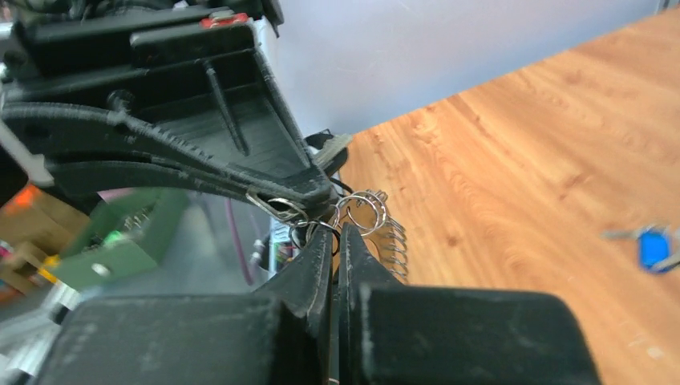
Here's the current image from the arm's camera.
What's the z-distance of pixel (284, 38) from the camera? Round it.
Around 63 cm
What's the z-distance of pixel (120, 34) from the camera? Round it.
Around 14 cm
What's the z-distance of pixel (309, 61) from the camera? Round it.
Around 66 cm
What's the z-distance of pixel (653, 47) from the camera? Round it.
Around 56 cm
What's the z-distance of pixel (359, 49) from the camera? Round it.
Around 65 cm
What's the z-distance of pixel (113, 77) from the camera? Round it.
Around 14 cm
